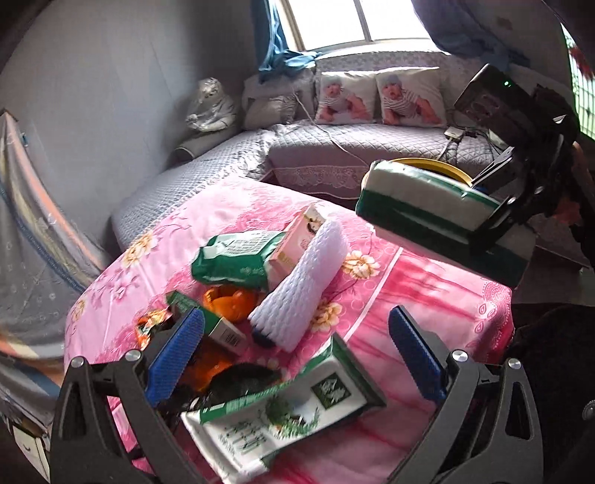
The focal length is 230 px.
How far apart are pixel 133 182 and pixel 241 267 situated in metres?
1.821

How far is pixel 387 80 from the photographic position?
3.247 ft

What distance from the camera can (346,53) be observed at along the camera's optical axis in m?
1.175

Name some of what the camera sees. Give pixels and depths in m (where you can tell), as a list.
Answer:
- flattened green-and-white carton (283, 410): 0.152 m
- green wrapper (238, 257): 0.278 m
- grey quilted sofa (335, 149): 0.973 m
- pale box (301, 235): 0.263 m
- white foam net sleeve (301, 290)
- small green box (208, 320)

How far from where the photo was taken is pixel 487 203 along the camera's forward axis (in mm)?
122

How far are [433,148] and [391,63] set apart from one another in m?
0.809

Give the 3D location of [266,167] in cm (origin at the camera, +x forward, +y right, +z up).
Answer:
(126.3, -17.9, 42.7)

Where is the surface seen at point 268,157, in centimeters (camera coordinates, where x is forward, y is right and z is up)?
(125.9, -16.9, 48.8)

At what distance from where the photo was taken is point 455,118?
95.0 cm

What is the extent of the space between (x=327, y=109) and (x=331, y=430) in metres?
1.481

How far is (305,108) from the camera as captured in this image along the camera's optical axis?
148.0 centimetres

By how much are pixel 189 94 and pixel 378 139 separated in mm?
1744

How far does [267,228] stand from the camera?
0.401 meters

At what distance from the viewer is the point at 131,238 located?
846mm

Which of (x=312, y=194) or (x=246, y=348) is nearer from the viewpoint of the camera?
(x=246, y=348)

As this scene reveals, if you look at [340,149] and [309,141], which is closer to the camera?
[340,149]

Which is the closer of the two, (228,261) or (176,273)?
(228,261)

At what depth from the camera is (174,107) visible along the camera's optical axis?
1.531m
